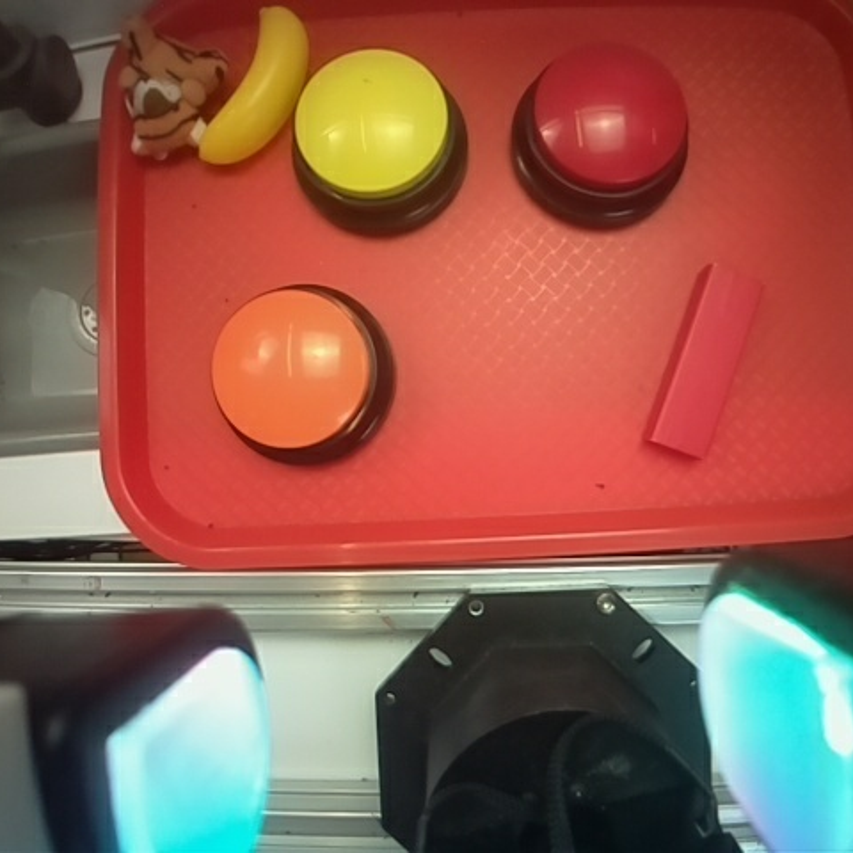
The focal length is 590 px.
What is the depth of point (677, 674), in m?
0.28
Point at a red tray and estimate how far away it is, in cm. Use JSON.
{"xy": [500, 498], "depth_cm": 29.6}
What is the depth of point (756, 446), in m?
0.29
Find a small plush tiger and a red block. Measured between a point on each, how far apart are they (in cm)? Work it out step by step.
Small plush tiger: pixel (169, 91), depth ≈ 27.8 cm
Red block: pixel (706, 359), depth ≈ 28.7 cm
Gap across the image ≈ 29.9 cm
Depth gap = 28.7 − 27.8 = 0.9 cm
Total distance = √(gap across the image² + depth gap²) = √(29.9² + 0.9²) = 29.9 cm
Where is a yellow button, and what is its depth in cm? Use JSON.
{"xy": [374, 125], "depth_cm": 26.9}
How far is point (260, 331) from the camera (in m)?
0.27
